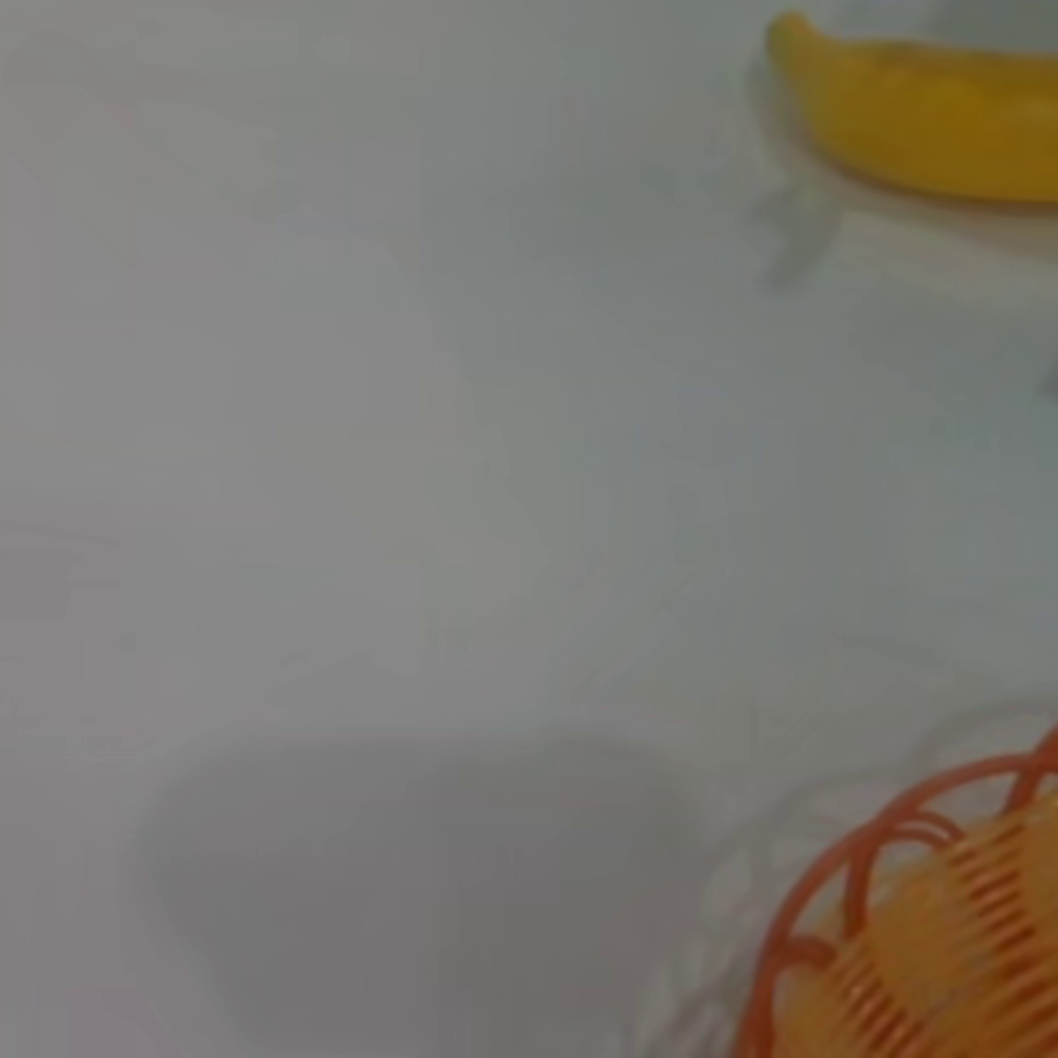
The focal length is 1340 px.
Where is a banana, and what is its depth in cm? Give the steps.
Pixel: (931, 120)
Edges: (934, 194), (954, 48)
Apparent size = √((954 - 934)² + (194 - 48)²) = 147 px
Actual size ≈ 3.8 cm
Depth = focal length · actual size / apparent size = 1340 · 3.8 / 147 = 34.6 cm
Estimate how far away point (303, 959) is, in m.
0.257
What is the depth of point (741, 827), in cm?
26.5
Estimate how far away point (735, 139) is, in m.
0.394
